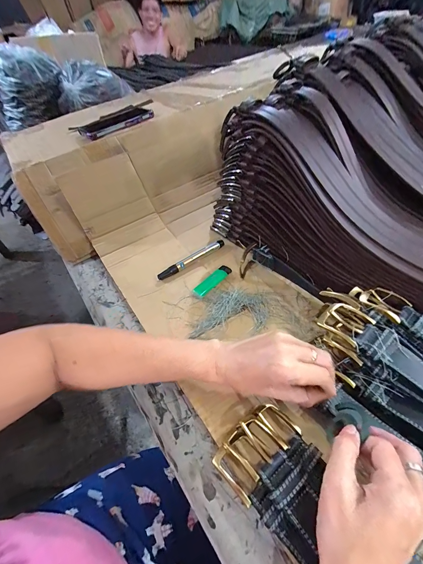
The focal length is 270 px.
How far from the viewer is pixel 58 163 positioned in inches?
20.93

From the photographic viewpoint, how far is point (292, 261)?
0.448 metres

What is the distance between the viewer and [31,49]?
1067mm

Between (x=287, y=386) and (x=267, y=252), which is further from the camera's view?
(x=267, y=252)

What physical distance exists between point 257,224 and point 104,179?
33.3 centimetres

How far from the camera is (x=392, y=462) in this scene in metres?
0.210

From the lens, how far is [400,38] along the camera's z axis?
554 millimetres

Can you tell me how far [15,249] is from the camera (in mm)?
2164

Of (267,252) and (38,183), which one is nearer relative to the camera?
(267,252)

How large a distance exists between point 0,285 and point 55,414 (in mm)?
1181

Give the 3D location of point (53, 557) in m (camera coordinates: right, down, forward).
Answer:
(-0.148, 0.258, 0.250)

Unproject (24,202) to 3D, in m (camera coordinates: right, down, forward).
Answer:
(-0.395, -0.168, 0.563)

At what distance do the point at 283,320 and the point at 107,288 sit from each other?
312mm

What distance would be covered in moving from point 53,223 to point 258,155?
0.429 metres

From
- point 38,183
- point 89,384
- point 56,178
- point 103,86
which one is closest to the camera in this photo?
point 89,384

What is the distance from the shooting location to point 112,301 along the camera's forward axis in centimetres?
46.3

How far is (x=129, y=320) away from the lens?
43.2cm

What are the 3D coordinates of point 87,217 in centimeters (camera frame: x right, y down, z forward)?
(-24.8, -12.9, 53.3)

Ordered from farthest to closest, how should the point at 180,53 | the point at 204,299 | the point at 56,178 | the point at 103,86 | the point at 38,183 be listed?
the point at 180,53, the point at 103,86, the point at 38,183, the point at 56,178, the point at 204,299

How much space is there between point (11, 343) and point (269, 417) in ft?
0.955

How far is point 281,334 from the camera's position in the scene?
27.7 cm

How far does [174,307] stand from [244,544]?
28.9cm

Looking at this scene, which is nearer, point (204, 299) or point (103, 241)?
point (204, 299)
